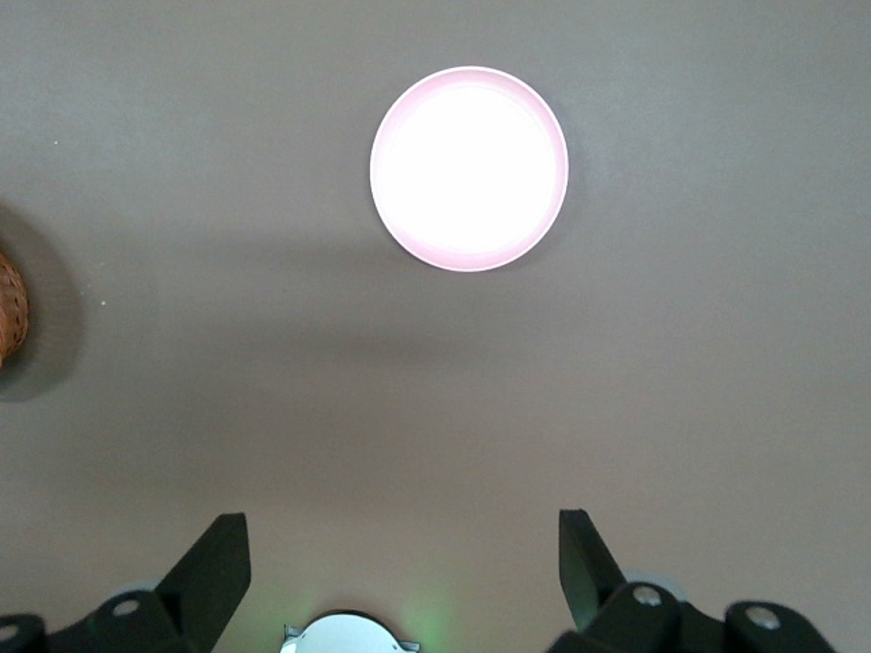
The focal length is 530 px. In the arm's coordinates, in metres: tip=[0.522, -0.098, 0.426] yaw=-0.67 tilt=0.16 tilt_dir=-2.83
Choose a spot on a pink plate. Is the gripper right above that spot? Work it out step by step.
Pink plate: at (470, 155)
Going straight down, the gripper lands at: (460, 286)
Gap right in the image ≈ 0.010 m
Gap up in the image ≈ 0.136 m
Image right, in the arm's axes = (cos(yaw), sin(yaw)) = (cos(-0.67), sin(-0.67)) = (0.784, -0.621)
Image up, in the arm's axes = (-sin(yaw), cos(yaw)) = (0.621, 0.784)
Move = gap right × image right + gap up × image up = 0.010 × (0.784, -0.621) + 0.136 × (0.621, 0.784) = (0.092, 0.100) m
Goal = tip + move = (0.522, -0.098) + (0.092, 0.100) = (0.614, 0.002) m
Length of the move = √(0.092² + 0.100²) = 0.136 m
Lined up (within 0.02 m)? 0.136 ≥ 0.02, so no
